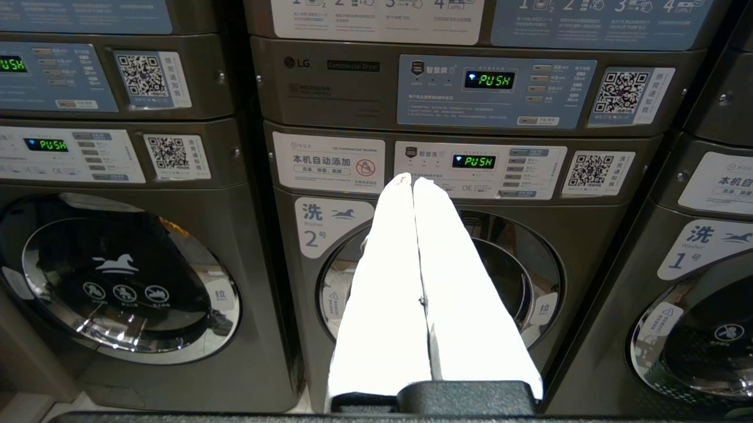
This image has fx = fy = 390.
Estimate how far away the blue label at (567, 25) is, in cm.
53.0
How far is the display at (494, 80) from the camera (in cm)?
55.7
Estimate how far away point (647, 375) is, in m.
0.931
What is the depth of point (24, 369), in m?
1.134
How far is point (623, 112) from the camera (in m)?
0.593
